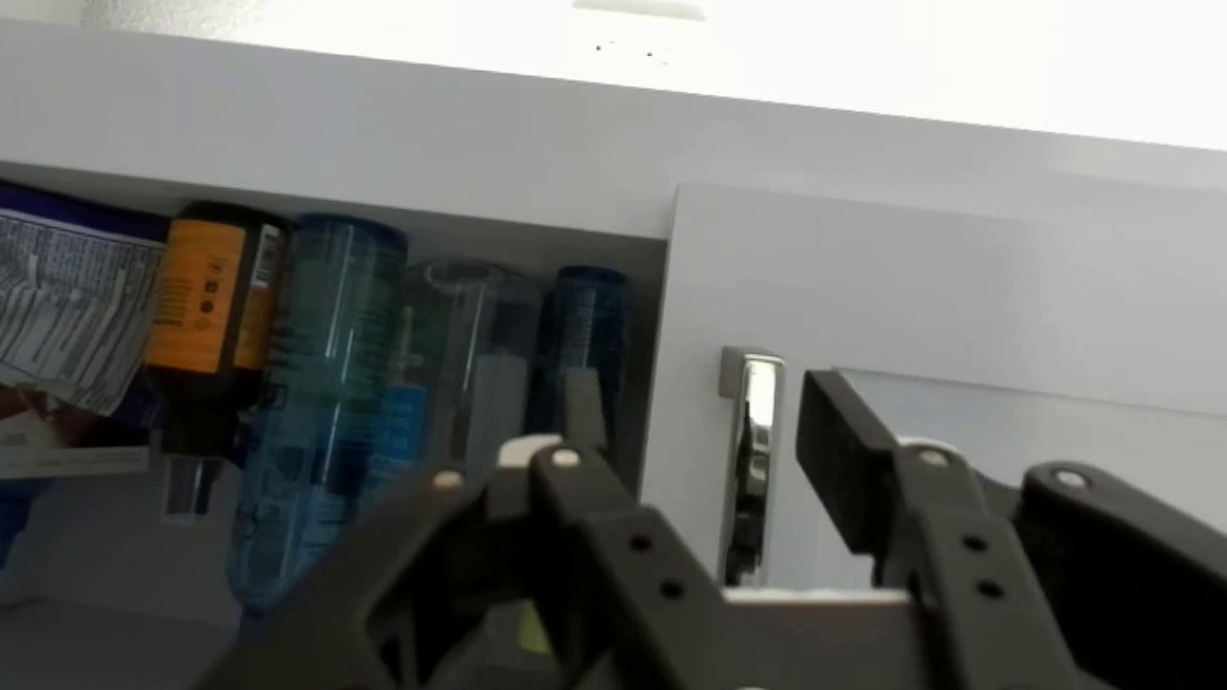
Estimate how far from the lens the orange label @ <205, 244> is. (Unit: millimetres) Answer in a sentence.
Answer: Looking through the camera, the orange label @ <205, 244> is about 296mm away.
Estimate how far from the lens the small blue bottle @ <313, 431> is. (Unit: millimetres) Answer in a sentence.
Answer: Looking through the camera, the small blue bottle @ <313, 431> is about 297mm away.
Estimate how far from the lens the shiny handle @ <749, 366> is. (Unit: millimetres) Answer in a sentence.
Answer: Looking through the camera, the shiny handle @ <749, 366> is about 222mm away.
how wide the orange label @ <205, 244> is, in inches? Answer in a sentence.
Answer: The true width of the orange label @ <205, 244> is 1.1in.
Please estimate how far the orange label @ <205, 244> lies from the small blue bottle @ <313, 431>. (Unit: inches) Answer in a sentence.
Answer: The small blue bottle @ <313, 431> lies at a distance from the orange label @ <205, 244> of about 3.2in.
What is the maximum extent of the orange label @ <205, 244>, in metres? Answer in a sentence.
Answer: The physical length of the orange label @ <205, 244> comes to roughly 0.057m.
